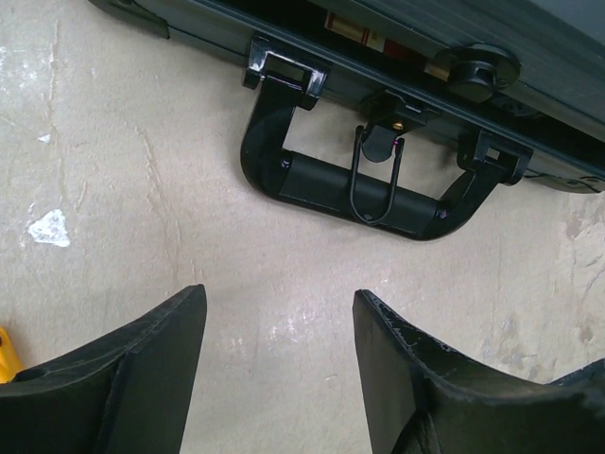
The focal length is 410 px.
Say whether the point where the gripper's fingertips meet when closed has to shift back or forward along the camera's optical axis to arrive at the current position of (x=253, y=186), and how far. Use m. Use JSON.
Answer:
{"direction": "forward", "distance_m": 0.060}

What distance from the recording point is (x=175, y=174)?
0.205 m

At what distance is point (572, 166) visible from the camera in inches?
8.90

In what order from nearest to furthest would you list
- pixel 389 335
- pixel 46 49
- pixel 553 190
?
pixel 389 335
pixel 46 49
pixel 553 190

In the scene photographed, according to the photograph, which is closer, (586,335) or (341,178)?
(341,178)

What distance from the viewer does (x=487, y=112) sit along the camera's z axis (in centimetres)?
20.1

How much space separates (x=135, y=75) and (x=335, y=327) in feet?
0.559

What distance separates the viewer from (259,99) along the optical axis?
0.183 metres

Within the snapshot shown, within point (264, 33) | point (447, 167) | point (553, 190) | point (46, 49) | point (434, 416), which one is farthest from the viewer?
point (553, 190)

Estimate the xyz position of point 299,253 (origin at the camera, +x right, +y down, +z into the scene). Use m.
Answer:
(-0.002, 0.014, 0.228)

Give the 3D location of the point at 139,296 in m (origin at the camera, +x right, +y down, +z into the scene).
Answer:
(-0.081, 0.035, 0.201)

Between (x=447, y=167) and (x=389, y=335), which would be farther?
(x=447, y=167)

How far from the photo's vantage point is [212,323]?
214mm

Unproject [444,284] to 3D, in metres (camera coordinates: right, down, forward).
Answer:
(0.090, 0.036, 0.260)

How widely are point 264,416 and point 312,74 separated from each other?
0.590ft

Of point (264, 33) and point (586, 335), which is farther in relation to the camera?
point (586, 335)

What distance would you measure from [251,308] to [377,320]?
12.4 centimetres

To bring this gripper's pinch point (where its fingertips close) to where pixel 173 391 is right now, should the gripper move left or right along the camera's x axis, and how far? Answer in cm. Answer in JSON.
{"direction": "left", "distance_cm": 2.6}

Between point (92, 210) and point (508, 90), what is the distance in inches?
7.57

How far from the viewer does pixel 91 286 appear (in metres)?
0.194

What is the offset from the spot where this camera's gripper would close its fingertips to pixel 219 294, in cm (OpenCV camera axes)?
(-3.5, 1.0, 6.6)

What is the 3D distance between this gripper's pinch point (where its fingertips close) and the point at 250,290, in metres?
0.075

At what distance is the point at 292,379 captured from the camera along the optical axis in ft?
0.753

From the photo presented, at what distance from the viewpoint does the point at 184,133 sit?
205 mm

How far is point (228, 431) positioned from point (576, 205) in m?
0.279

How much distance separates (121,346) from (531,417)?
0.259 ft

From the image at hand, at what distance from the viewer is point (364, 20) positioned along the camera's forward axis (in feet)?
0.468
